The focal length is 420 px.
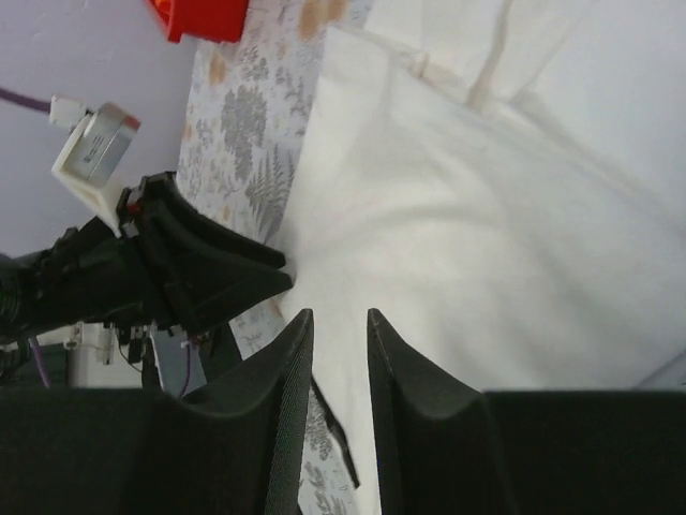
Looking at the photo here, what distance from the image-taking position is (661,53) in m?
0.138

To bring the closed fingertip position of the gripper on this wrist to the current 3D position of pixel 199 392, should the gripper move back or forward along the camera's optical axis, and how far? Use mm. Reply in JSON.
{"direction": "back", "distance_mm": 75}

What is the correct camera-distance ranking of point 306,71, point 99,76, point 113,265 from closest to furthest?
point 113,265 → point 306,71 → point 99,76

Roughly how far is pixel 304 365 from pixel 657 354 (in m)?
0.117

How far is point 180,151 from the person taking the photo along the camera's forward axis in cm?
72.4

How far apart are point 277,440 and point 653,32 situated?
0.566 feet

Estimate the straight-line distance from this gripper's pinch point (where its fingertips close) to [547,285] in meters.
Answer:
0.088

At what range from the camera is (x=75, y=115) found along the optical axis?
0.236m

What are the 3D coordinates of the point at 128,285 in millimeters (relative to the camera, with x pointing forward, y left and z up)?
(288, 148, -16)

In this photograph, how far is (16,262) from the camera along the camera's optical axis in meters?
0.255

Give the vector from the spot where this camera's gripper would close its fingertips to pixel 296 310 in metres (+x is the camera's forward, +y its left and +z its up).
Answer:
(0.204, 0.038, -0.021)

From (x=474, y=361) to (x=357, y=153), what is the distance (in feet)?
0.503

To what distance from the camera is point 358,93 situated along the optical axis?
0.925 feet

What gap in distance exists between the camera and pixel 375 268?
0.870 feet

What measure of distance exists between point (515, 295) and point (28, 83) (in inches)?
29.54

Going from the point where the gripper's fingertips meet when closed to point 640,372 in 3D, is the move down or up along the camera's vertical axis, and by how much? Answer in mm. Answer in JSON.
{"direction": "down", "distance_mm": 19}

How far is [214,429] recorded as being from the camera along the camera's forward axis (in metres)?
0.044

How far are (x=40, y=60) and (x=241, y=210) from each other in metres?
0.432

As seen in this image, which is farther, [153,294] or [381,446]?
[153,294]

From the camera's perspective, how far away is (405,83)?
244 mm

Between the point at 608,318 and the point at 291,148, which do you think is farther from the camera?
the point at 291,148

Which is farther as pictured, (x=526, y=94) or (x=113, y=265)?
(x=113, y=265)

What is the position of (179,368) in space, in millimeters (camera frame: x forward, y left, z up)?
(722, 282, -183)

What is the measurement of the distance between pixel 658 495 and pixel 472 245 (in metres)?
0.181

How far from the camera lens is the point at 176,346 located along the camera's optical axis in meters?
0.748

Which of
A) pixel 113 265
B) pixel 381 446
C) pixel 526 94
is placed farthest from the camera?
pixel 113 265

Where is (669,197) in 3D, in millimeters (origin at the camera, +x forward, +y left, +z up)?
(136, -107, 21)
